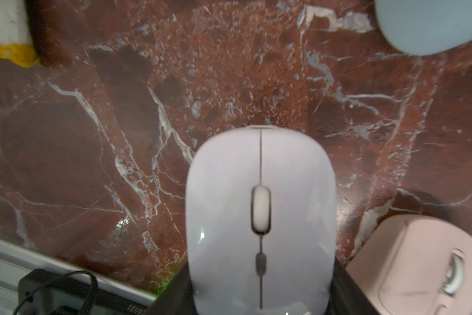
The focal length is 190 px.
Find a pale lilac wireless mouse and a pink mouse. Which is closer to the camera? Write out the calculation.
Pale lilac wireless mouse: at (261, 220), depth ≈ 6.3 cm
Pink mouse: at (417, 264), depth ≈ 9.8 cm
Depths: 6.3 < 9.8
Answer: pale lilac wireless mouse
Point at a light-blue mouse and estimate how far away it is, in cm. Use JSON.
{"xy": [446, 15], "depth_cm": 7.1}
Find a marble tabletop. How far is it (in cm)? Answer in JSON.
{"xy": [111, 132], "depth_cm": 12.0}
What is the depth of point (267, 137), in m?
0.064
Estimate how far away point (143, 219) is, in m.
0.135
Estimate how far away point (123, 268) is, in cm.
14.8
